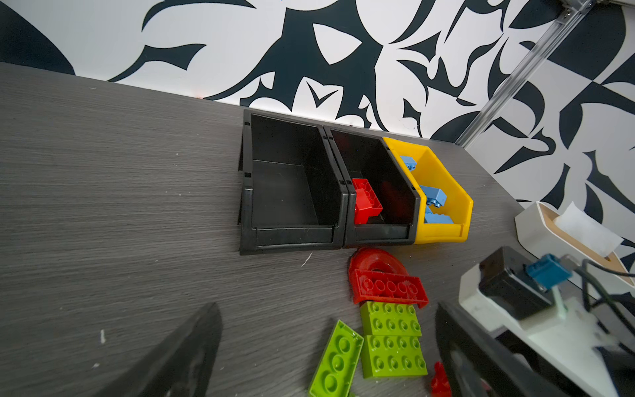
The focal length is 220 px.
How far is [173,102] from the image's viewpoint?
393 mm

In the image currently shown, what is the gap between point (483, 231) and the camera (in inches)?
18.63

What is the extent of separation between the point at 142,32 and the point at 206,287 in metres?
0.418

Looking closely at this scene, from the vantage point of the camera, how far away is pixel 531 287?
13.6 centimetres

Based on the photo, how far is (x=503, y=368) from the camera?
0.198 ft

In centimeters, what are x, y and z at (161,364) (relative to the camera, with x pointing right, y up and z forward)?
(-4.7, -4.7, 6.4)

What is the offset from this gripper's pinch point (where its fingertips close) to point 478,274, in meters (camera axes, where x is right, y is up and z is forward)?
(0.112, -0.007, 0.069)

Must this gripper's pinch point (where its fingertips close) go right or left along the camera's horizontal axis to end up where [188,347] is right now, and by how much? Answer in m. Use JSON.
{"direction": "left", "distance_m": 0.046}

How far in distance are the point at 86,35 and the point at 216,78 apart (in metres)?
0.190

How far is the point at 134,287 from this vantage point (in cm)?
20.3

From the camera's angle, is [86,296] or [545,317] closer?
[545,317]

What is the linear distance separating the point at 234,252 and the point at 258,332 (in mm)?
84

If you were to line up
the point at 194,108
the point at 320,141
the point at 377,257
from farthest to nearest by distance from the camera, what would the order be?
1. the point at 194,108
2. the point at 320,141
3. the point at 377,257

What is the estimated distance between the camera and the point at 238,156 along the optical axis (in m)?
0.361

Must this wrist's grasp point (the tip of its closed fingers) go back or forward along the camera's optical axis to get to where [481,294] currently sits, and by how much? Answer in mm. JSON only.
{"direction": "forward", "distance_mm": 56}

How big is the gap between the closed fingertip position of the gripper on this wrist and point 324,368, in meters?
0.153

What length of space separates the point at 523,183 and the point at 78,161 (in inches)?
39.68

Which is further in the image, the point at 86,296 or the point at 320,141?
the point at 320,141

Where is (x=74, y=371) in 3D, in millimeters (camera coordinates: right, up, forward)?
(-180, -121, 159)

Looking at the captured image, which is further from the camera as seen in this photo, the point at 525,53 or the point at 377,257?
the point at 525,53

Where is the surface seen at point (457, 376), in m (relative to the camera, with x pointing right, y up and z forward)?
(0.047, -0.063, 0.080)

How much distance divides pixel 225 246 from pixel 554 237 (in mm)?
607

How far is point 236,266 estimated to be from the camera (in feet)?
0.806

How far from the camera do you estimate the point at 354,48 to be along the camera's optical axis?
500 millimetres

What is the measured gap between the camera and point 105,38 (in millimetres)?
364

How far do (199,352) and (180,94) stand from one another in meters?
0.501

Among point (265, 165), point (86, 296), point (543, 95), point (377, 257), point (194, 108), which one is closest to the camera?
point (86, 296)
